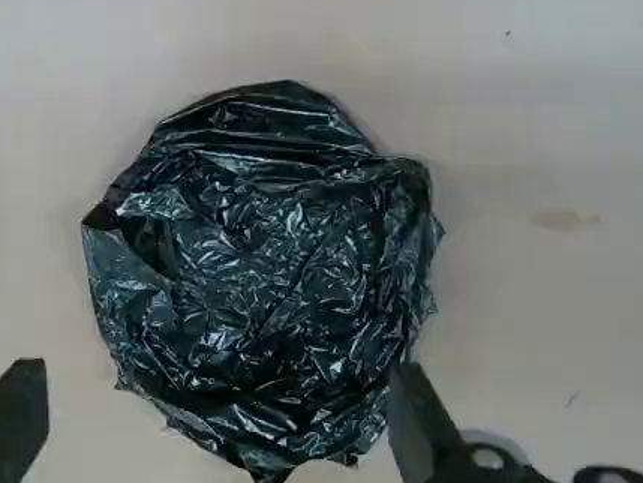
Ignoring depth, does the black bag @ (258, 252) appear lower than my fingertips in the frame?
No.
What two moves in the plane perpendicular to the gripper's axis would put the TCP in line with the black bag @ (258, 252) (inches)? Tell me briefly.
The gripper should go 0.3 inches right and 2.7 inches down.
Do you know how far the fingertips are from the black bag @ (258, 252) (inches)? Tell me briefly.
Around 16.1 inches to the black bag.
